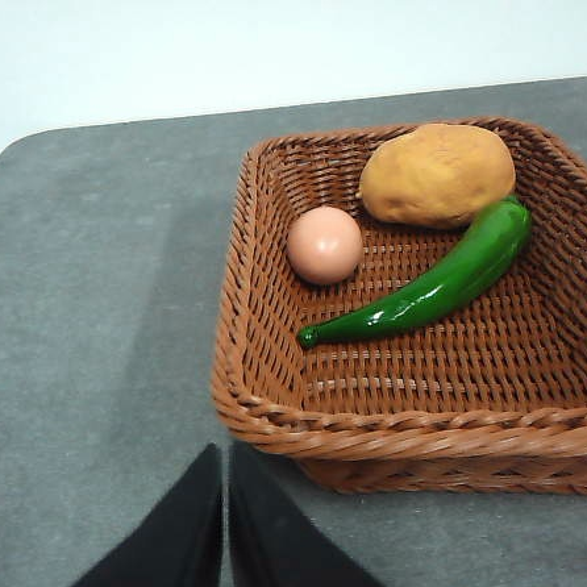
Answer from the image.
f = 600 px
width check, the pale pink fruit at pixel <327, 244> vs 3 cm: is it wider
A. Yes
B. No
A. Yes
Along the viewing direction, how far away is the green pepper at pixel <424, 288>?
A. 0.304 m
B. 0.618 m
A. 0.304 m
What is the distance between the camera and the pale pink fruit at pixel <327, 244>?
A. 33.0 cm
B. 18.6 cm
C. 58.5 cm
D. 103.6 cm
A. 33.0 cm
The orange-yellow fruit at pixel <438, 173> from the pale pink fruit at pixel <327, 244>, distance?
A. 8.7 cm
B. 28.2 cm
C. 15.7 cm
A. 8.7 cm
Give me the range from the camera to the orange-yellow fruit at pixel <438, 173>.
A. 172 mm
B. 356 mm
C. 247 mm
B. 356 mm
